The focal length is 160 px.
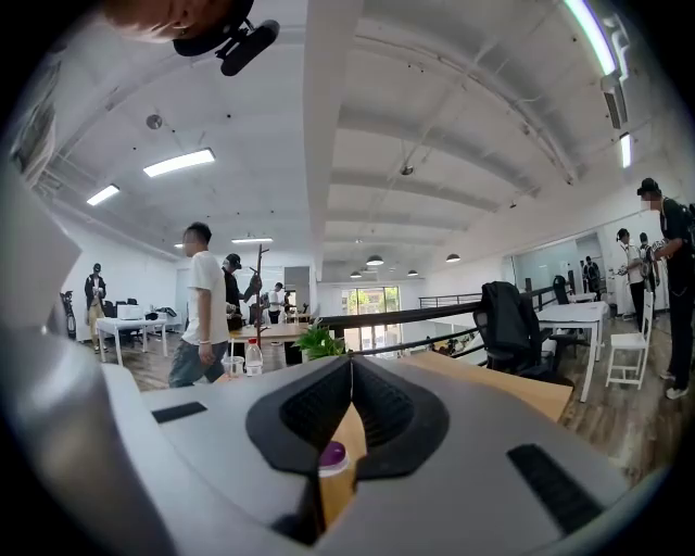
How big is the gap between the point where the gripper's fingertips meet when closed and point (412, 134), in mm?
2985

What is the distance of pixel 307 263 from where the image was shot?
5.618 m

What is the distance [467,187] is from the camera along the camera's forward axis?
316.3 cm

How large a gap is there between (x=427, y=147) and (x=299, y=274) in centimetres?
509.6

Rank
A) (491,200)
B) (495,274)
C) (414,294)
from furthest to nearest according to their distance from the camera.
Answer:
1. (414,294)
2. (495,274)
3. (491,200)

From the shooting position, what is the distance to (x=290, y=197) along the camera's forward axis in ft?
11.802

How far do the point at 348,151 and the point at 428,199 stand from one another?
247.8cm

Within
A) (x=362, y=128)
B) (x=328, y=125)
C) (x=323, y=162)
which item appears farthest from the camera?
(x=362, y=128)

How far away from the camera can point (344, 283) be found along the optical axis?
6.394 meters

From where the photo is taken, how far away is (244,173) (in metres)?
2.607

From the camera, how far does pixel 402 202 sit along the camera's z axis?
399.4 centimetres

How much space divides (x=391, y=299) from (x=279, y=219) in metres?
4.943

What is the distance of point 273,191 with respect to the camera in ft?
10.877

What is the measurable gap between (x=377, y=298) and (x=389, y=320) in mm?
5386

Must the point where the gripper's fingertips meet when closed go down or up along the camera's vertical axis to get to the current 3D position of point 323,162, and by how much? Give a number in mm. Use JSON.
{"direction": "up", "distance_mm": 888}

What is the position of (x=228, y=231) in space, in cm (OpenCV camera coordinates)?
(-422.4, -154.8, 486.7)

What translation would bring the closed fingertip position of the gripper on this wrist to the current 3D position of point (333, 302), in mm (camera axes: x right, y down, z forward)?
(-592, 935, 5999)

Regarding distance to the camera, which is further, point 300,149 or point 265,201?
point 265,201

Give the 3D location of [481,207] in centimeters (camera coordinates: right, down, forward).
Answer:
(380.1, -197.3, 379.3)

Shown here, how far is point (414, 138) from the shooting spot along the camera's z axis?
1963mm

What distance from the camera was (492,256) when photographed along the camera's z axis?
471.9cm

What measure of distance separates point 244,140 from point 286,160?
789 millimetres

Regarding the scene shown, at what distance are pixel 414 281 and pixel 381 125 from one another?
5.936 meters

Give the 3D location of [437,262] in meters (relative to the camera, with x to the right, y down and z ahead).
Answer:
(3.586, -0.575, 6.282)

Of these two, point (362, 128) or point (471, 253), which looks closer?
point (362, 128)

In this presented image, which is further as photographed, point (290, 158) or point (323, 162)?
point (290, 158)

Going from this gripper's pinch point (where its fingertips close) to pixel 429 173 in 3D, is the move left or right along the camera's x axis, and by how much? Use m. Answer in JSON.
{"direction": "right", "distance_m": 1.651}
